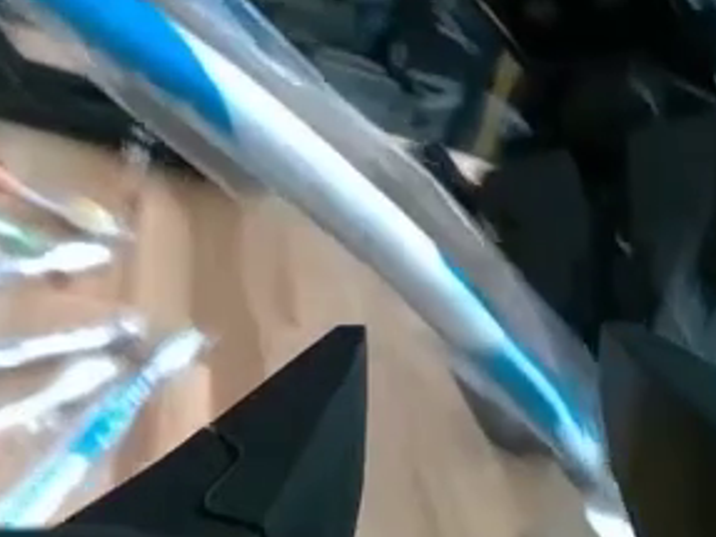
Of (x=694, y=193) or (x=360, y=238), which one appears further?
(x=694, y=193)

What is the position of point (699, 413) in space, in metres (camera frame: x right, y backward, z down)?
(0.033, -0.076, 0.014)

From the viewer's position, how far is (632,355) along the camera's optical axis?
9.2cm

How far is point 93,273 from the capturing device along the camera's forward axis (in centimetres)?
47.9

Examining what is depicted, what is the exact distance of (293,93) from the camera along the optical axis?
0.101 m

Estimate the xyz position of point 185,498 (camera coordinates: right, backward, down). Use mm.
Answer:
(-13, -64, 17)

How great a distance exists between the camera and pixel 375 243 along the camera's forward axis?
0.106 m

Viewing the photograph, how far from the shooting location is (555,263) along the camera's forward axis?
0.191 meters

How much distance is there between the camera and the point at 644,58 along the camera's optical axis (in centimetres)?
19.9

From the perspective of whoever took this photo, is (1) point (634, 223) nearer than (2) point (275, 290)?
Yes

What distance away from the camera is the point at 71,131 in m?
0.592

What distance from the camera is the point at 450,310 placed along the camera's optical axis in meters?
0.115

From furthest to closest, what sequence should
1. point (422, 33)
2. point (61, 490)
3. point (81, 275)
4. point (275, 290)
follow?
point (422, 33), point (275, 290), point (81, 275), point (61, 490)

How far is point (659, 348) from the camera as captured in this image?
0.093 meters

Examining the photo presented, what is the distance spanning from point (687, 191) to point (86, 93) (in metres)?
0.525

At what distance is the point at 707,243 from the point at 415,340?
1.227ft

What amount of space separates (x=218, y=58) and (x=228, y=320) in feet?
1.317

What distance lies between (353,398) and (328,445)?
1.1 centimetres

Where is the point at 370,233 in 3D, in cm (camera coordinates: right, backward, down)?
(0.2, -10.6, -0.5)

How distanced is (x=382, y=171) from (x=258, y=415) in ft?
0.133

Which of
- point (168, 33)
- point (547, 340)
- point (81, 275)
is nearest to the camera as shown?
point (168, 33)

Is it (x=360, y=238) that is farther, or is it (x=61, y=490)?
(x=61, y=490)

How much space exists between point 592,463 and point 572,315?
44 millimetres
